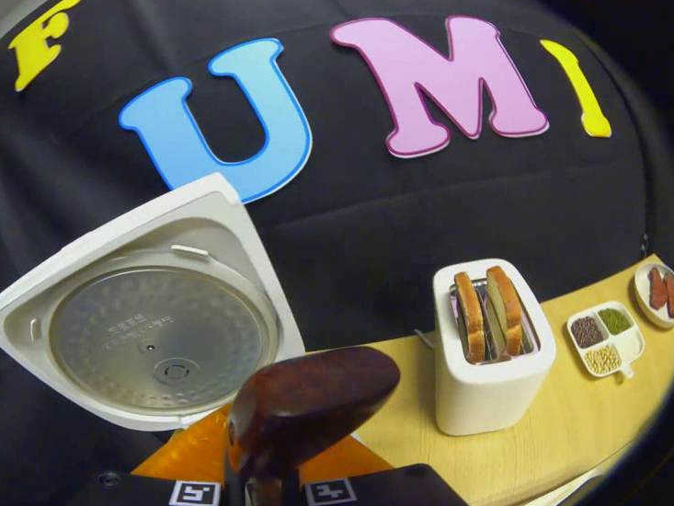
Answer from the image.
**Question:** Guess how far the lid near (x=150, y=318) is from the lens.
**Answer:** 0.179 m

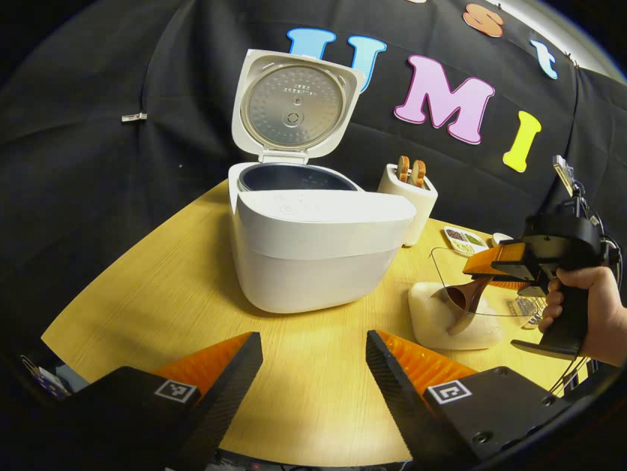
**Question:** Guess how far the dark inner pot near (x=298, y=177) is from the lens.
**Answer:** 0.475 m

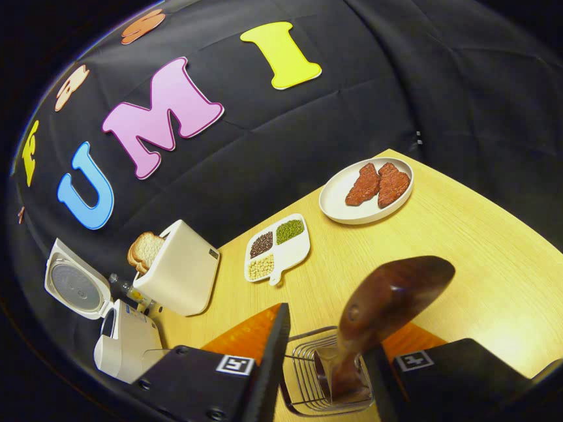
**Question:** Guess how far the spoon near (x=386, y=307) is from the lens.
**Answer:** 0.051 m

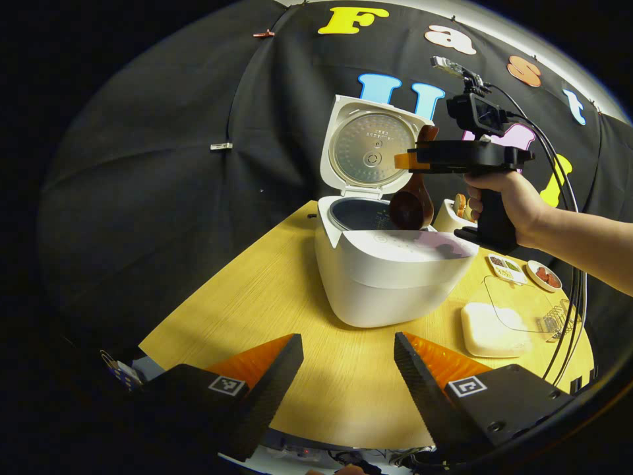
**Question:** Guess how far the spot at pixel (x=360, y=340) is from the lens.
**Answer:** 0.303 m

